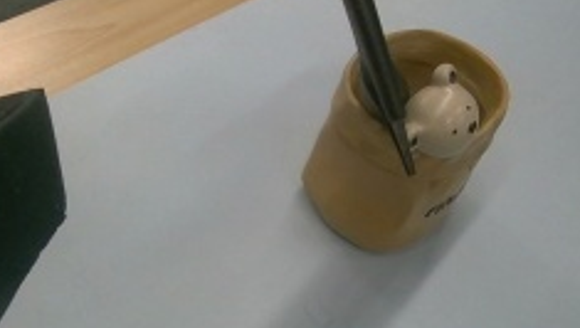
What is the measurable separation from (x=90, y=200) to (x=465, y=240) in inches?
7.48

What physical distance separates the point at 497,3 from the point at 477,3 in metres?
0.017

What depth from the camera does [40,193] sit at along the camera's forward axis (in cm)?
8.0

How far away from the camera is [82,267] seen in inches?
9.50

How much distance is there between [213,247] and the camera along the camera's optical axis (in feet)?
0.840

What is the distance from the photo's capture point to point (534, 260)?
0.274 metres

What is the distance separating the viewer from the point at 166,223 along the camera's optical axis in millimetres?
261

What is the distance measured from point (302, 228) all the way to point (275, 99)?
0.290 feet

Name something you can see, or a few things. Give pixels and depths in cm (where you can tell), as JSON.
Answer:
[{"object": "cup", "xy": [388, 171], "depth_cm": 22.0}, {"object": "wooden strip", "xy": [18, 60], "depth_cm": 34.0}, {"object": "dark spoon", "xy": [364, 23]}]

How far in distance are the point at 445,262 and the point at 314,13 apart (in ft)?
0.650

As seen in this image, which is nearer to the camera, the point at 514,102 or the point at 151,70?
the point at 151,70

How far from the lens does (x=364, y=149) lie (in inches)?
8.70

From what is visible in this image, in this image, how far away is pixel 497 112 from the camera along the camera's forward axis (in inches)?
8.88

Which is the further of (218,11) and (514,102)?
(218,11)

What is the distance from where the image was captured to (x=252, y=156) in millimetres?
292

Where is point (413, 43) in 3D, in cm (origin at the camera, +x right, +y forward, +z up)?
(5.8, 25.2, 5.7)

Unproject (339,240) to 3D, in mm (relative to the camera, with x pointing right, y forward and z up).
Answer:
(25, 267, -38)

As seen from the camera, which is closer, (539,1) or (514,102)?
(514,102)
